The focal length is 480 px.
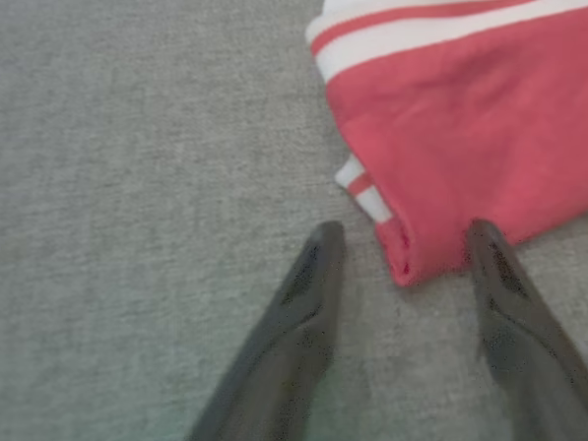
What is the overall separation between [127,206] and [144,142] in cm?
1.7

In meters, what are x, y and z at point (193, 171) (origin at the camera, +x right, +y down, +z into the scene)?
(-0.022, -0.011, 0.116)

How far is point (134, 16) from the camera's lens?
0.147 metres

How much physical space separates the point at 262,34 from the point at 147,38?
3.1cm

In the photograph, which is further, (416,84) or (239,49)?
(239,49)

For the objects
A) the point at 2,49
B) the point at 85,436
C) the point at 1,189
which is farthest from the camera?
the point at 2,49

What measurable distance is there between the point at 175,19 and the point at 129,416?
105mm

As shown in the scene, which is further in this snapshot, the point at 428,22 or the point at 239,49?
the point at 239,49

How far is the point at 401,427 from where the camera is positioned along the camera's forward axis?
0.084 metres

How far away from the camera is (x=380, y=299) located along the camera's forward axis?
0.095m

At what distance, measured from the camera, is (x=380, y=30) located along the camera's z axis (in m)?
0.112

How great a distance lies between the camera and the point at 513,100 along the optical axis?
0.340ft

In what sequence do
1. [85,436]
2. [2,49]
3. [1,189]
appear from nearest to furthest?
[85,436], [1,189], [2,49]

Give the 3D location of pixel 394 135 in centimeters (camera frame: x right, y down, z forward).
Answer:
(2.2, -1.9, 10.4)

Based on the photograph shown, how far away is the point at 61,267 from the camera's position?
0.360 feet

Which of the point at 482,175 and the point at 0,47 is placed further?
the point at 0,47

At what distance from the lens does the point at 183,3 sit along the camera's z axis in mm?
147

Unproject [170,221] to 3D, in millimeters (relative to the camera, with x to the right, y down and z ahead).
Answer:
(-25, 0, 111)

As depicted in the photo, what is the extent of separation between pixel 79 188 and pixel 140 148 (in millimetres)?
15

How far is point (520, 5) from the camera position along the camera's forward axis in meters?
0.111

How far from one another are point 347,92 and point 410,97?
0.57 inches

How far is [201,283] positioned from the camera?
0.103 metres

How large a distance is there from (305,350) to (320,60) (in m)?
0.068
